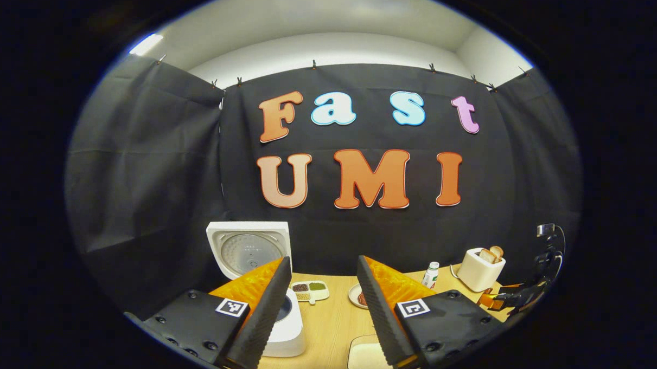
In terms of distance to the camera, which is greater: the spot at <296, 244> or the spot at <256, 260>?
the spot at <296, 244>
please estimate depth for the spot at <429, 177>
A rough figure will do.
~717 millimeters
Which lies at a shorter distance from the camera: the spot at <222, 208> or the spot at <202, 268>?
the spot at <202, 268>
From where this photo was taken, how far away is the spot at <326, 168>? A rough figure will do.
~847 millimeters
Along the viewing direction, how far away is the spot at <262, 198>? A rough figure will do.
~955 millimeters
